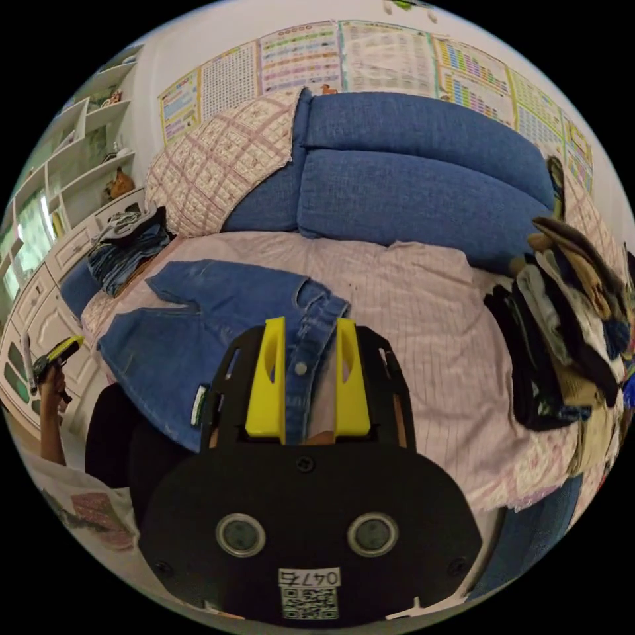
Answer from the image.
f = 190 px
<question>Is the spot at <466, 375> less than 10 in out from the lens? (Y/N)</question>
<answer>N</answer>
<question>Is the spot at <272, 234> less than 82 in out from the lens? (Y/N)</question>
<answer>Y</answer>
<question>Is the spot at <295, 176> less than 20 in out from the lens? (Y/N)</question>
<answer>N</answer>
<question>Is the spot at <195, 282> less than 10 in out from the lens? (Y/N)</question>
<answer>N</answer>
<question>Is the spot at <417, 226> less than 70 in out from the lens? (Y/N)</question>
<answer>Y</answer>
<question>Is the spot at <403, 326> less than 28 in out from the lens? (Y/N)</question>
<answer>Y</answer>
